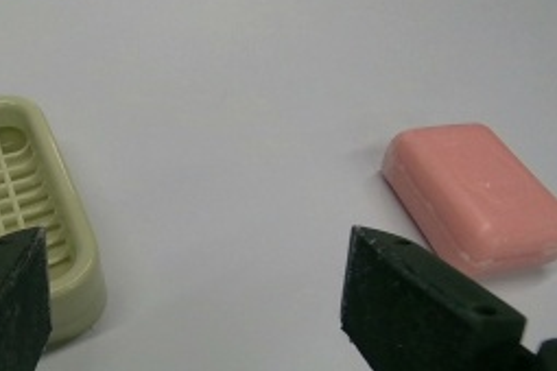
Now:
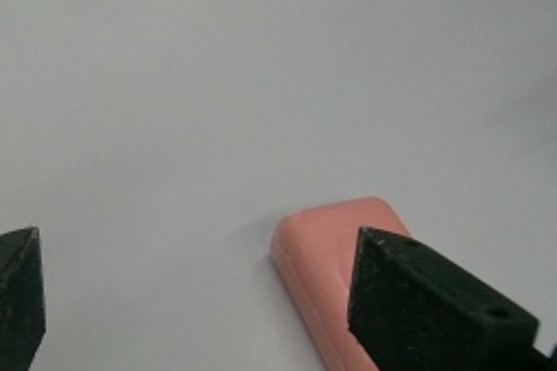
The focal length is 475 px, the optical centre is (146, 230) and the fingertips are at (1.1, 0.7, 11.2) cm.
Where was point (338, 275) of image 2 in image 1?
[450, 177]
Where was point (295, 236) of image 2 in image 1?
[409, 148]
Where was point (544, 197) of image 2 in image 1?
out of view
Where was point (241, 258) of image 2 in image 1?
[353, 175]
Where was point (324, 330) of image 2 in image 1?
[437, 219]
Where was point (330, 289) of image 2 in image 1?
[445, 187]
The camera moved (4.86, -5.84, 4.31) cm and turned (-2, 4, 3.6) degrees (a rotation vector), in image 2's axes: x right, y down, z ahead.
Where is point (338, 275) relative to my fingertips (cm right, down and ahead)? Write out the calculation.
Match in image 1: (450, 177)
Lens distortion: small
With the camera's turn undone = (450, 177) rotated by (2, -4, -3.6) degrees = (402, 145)
Disparity in y = 145 - 275 = -130 px
Pixels from centre = 145 - 230 = -85 px
Depth = (focal length · move down - pixels from centre · move ahead) / disparity = (475 · (-5.84) - (-85) · 4.31) / (-130) = (-2774 - (-366.35)) / (-130) = -2407.65 / (-130) = 18.5 cm
Right of the camera = (x - centre x) · depth / focal length = (338 - 146) · 18.5 / 475 = 7.5 cm
Down from the camera = (y - centre y) · depth / focal length = (275 - 230) · 18.5 / 475 = 1.8 cm
From the fingertips = (right, down, depth) - fingertips = (7.5, 1.8, 18.5) - (1.1, 0.7, 11.2) = (6.4, 1.1, 7.3) cm
Between the fingers? no
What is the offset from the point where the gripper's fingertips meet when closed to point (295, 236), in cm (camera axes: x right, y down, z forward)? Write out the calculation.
Match in image 1: (409, 148)
Lens distortion: small
With the camera's turn undone = (409, 148) rotated by (2, -4, -3.6) degrees = (363, 119)
Disparity in y = 119 - 236 = -117 px
Pixels from centre = 119 - 230 = -111 px
Depth = (focal length · move down - pixels from centre · move ahead) / disparity = (475 · (-5.84) - (-111) · 4.31) / (-117) = (-2774 - (-478.41)) / (-117) = -2295.59 / (-117) = 19.6 cm
Right of the camera = (x - centre x) · depth / focal length = (295 - 146) · 19.6 / 475 = 6.1 cm
Down from the camera = (y - centre y) · depth / focal length = (236 - 230) · 19.6 / 475 = 0.2 cm
From the fingertips = (right, down, depth) - fingertips = (6.1, 0.2, 19.6) - (1.1, 0.7, 11.2) = (5.0, -0.5, 8.4) cm
Between the fingers? no
